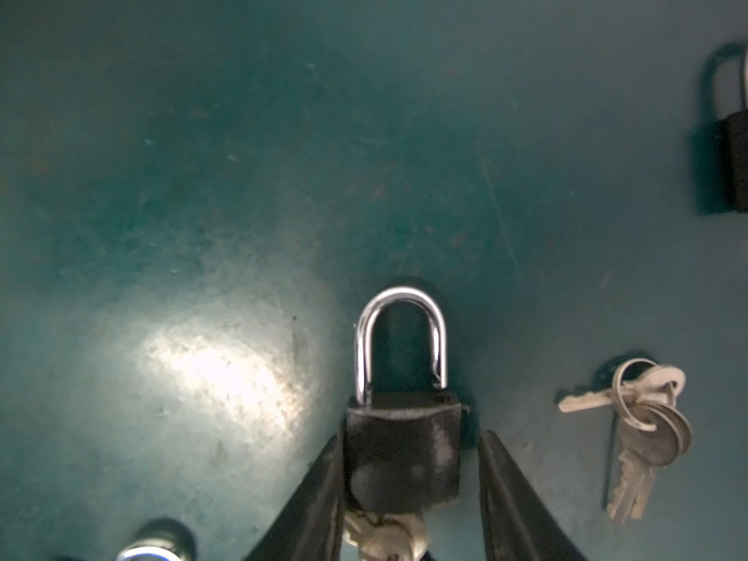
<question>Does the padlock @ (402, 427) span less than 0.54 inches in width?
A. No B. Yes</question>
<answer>A</answer>
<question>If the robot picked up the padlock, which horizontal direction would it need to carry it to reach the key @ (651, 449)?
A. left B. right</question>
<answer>B</answer>
